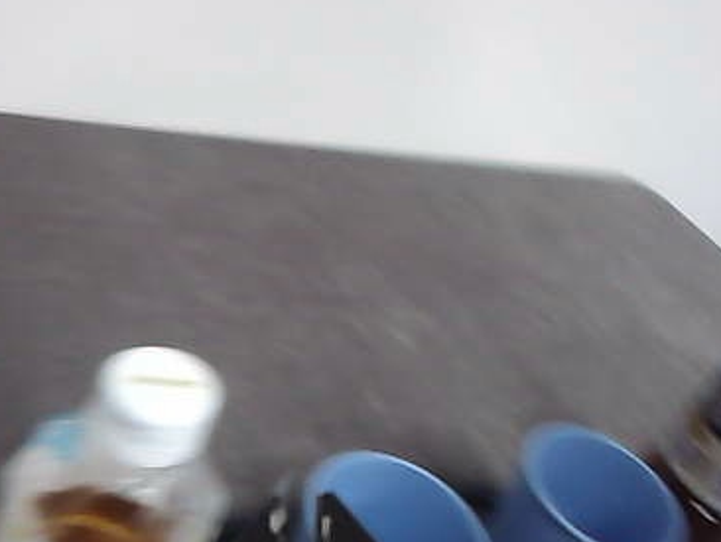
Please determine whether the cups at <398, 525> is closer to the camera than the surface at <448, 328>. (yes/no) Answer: yes
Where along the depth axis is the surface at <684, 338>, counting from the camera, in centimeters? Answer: 84.3 cm
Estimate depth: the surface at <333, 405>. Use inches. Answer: 22.7 in
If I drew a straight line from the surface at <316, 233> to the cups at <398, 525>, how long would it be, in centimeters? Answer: 36.9 cm
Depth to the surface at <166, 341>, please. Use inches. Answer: 22.0 in
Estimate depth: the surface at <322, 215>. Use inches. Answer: 29.9 in
